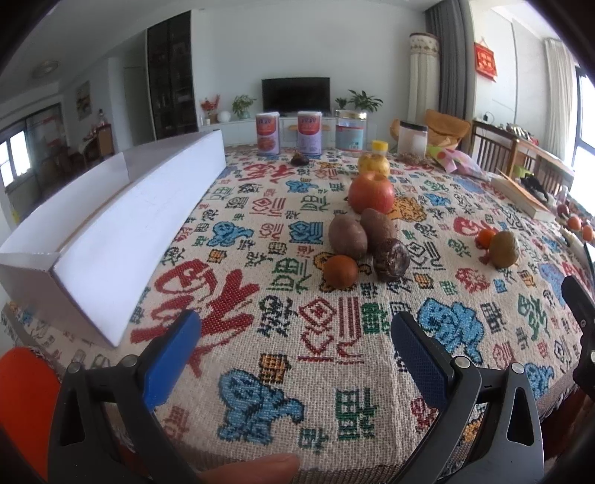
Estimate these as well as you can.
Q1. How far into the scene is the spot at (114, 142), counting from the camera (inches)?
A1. 113.4 in

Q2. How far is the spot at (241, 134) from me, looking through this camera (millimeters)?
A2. 2702 mm

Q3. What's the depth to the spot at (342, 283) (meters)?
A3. 0.202 m

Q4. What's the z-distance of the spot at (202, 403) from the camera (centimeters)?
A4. 12.3 cm

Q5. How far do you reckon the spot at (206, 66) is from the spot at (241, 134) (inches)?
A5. 46.0 in

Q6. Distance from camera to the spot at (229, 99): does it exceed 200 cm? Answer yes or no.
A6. Yes

